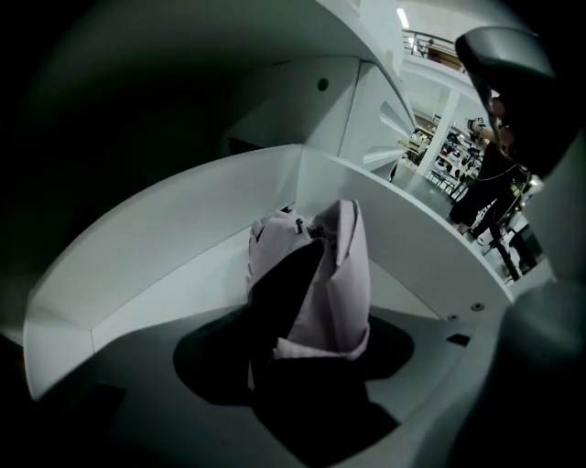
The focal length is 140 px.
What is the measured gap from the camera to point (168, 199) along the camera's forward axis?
0.251 ft

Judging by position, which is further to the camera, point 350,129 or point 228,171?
point 350,129

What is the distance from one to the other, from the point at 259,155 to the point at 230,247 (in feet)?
0.293

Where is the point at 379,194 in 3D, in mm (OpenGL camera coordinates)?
(75, 35, -108)

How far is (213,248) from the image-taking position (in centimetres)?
12.2

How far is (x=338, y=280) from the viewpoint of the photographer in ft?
0.214

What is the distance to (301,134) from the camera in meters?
0.152

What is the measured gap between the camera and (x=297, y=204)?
0.177m

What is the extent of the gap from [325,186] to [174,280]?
17.2cm

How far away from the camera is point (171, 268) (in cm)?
10.0

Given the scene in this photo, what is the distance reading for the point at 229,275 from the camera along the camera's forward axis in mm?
106

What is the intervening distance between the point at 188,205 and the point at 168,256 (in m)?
0.050

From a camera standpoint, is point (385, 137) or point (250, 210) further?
point (385, 137)

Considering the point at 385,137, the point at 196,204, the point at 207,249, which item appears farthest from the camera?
the point at 385,137

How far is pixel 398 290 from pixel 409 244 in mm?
46

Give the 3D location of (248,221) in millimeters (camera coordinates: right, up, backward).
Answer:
(-48, 13, -140)

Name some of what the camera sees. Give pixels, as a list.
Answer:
- pale pink folded fabric umbrella (320, 274)

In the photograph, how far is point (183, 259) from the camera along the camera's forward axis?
0.347 ft
